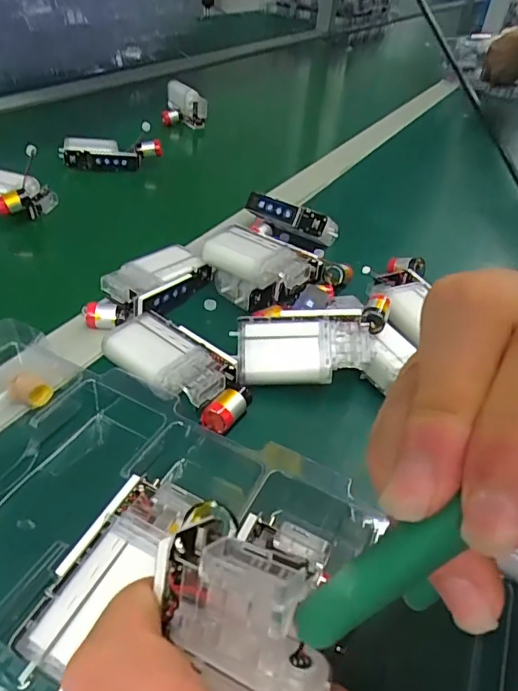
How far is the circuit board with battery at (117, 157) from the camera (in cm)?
57.3
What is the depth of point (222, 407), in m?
0.28
